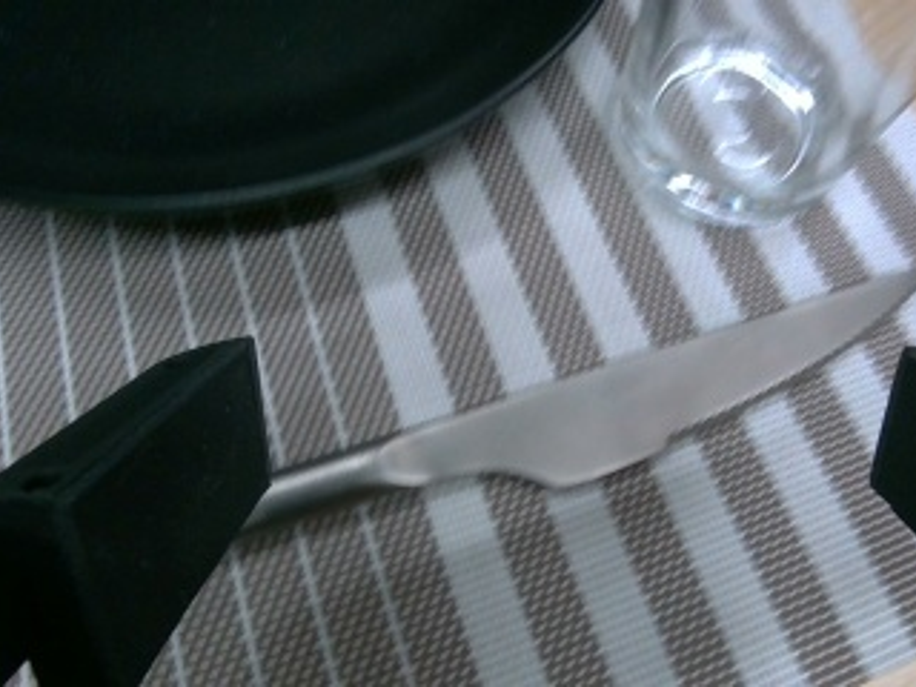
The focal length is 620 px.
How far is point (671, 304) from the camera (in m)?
0.140
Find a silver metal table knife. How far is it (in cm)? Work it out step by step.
Location: (582, 425)
Edges: (575, 380), (605, 473)
Apparent size = sqrt((605 - 575)^2 + (473 - 380)^2) = 98 px
Real size: about 1.9 cm
Depth = focal length * real size / apparent size = 620 * 1.9 / 98 = 12.0 cm
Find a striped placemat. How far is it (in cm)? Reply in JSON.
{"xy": [442, 284], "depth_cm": 13.9}
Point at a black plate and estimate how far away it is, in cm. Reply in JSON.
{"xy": [121, 104], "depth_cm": 13.9}
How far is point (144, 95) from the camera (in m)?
0.142
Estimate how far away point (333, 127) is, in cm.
13.2
